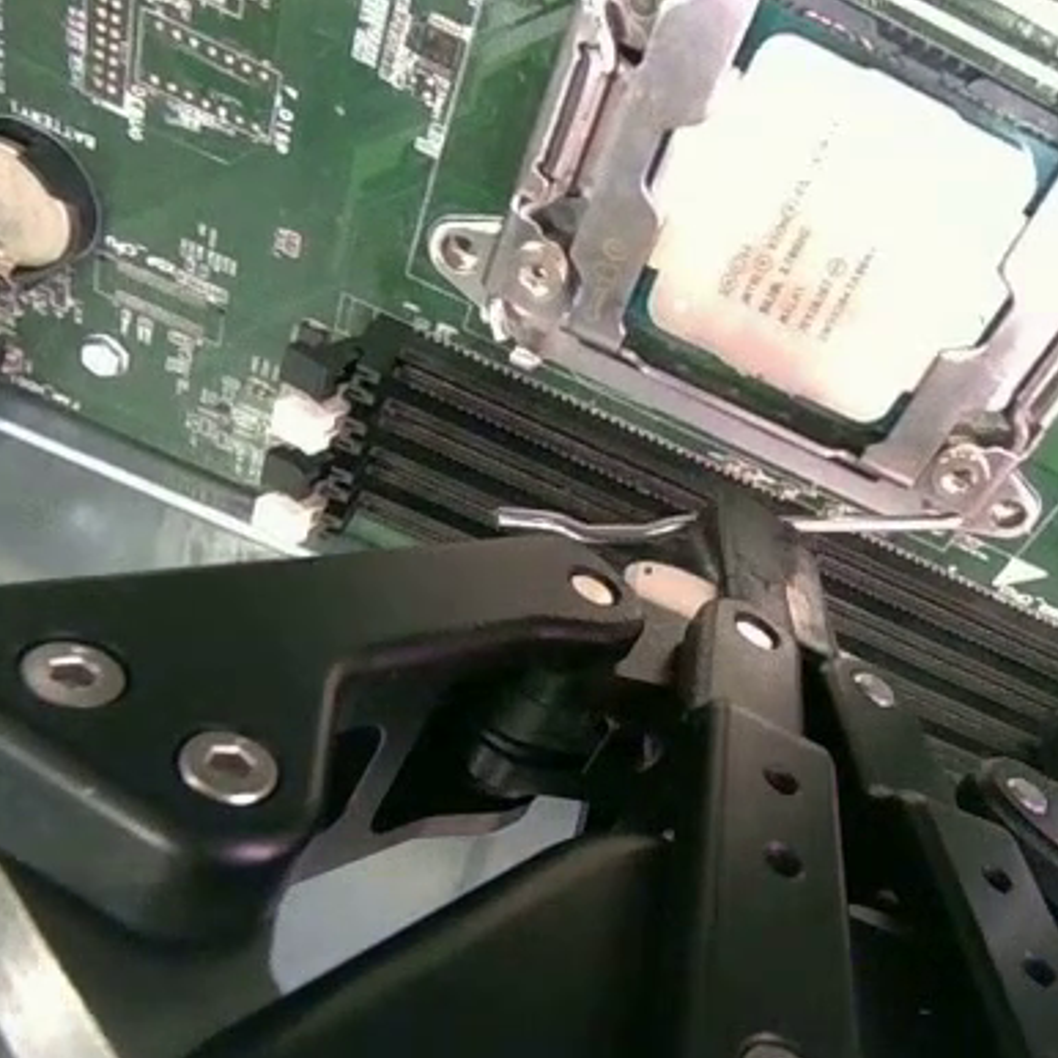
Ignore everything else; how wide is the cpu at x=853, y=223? That'd be about 1.9 in.
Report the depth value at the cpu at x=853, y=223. Close to 5.6 in.
